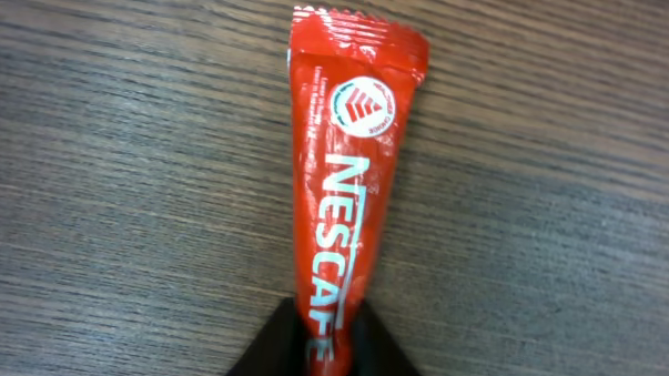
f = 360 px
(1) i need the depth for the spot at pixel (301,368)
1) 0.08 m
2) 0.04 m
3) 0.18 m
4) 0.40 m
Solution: 1
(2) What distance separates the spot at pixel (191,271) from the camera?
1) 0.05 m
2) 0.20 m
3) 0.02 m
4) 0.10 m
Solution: 4
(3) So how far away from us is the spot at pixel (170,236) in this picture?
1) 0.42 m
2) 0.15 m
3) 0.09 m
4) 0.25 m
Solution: 3
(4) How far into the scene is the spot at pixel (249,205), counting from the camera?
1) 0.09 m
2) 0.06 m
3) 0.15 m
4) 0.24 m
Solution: 1
